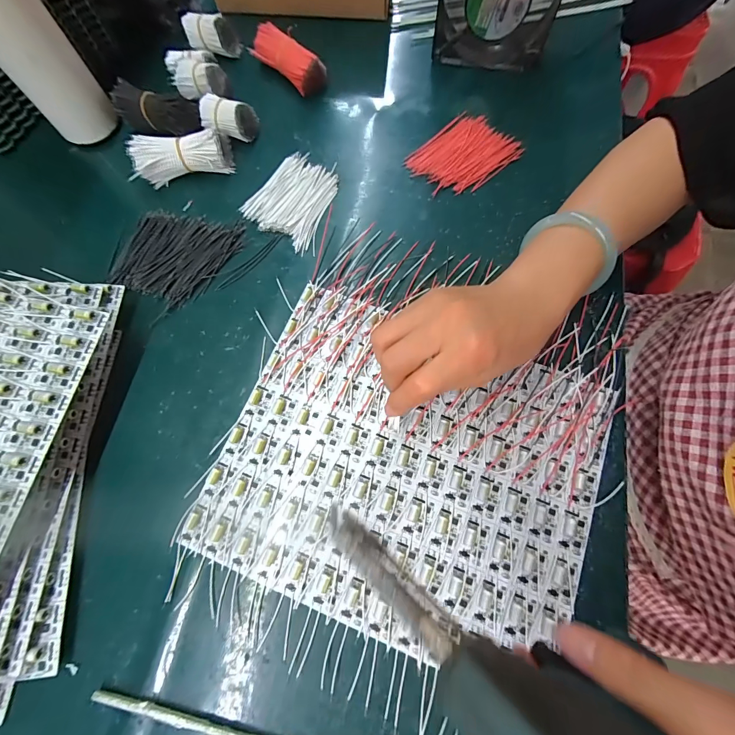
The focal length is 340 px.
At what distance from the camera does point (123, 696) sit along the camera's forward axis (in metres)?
0.24

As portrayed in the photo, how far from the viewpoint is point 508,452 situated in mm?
280

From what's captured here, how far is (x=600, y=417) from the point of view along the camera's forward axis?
11.24 inches

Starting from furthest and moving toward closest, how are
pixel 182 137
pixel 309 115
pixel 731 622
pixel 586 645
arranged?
pixel 309 115 → pixel 182 137 → pixel 731 622 → pixel 586 645

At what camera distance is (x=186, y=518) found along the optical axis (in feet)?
0.88

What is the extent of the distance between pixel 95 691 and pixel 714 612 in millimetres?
429

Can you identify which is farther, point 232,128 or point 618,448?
point 232,128

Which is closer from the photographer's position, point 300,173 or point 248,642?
point 248,642

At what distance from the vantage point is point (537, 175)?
362mm

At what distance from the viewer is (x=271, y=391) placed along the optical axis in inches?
11.79

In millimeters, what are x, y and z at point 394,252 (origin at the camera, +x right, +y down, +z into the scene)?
(26, -112, 337)

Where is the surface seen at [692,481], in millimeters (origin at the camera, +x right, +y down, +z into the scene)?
(204, 72, 216)

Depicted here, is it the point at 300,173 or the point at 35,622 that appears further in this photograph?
the point at 300,173

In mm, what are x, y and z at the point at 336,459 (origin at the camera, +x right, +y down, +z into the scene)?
(-25, 75, 281)

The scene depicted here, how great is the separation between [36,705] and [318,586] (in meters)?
0.21

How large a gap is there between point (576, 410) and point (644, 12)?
3.175 feet

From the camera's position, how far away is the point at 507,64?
1.292 feet

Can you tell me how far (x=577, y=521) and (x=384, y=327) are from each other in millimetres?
213

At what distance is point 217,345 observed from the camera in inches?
12.38

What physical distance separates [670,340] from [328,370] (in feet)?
1.02

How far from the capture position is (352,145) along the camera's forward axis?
373mm

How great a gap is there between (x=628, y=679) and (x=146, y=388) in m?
0.36

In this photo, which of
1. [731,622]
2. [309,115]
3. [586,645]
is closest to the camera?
[586,645]
